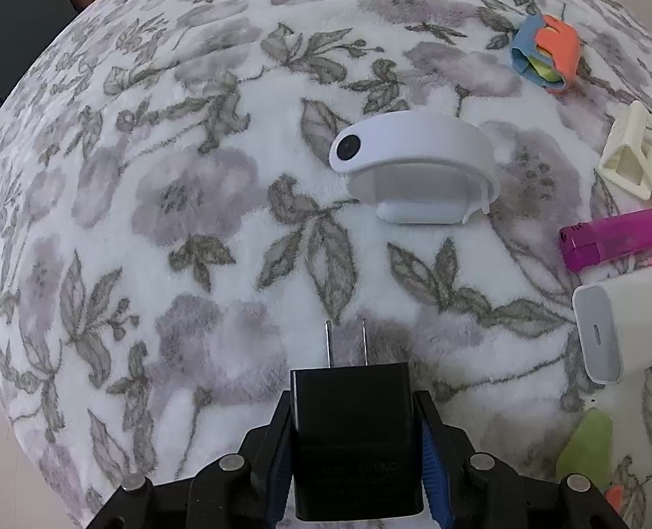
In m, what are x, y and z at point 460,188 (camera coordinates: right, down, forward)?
(0.051, -0.031, 0.119)

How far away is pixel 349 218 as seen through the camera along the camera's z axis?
0.139 metres

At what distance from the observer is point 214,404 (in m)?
0.126

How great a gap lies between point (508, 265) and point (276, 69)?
0.162 metres

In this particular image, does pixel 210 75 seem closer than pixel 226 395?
No

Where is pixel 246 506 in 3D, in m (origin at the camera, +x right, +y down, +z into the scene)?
(-0.019, 0.053, 0.059)

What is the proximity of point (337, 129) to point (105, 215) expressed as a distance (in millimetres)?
138

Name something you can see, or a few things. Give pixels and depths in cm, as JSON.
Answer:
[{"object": "black plug adapter", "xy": [352, 438], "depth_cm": 8.8}]

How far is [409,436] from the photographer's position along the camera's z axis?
0.288 ft

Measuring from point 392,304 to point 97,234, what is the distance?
0.548 ft

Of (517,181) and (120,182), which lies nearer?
(517,181)

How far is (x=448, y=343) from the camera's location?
12.0 centimetres

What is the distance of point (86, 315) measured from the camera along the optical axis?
0.488 feet

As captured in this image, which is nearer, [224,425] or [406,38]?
[224,425]

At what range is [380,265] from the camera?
0.432ft

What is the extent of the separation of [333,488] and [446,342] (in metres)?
0.069

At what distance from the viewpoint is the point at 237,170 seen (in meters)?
0.154

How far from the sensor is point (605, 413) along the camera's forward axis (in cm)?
9.8
